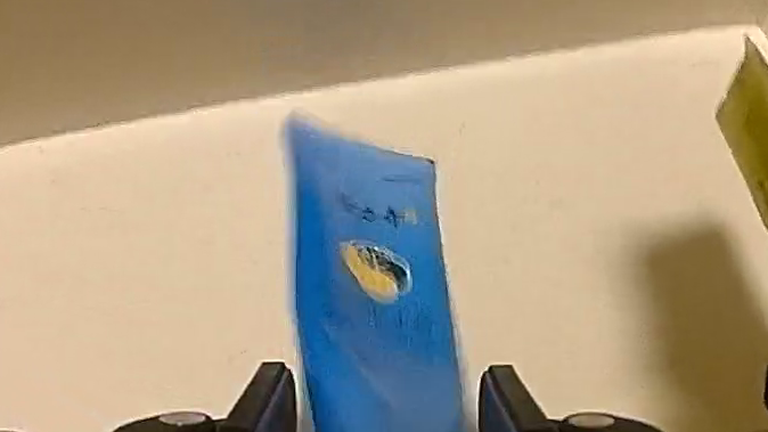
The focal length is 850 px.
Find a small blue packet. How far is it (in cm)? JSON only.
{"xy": [370, 294], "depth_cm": 21.5}
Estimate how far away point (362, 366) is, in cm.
20.3
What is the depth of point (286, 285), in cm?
22.3
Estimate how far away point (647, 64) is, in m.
0.28
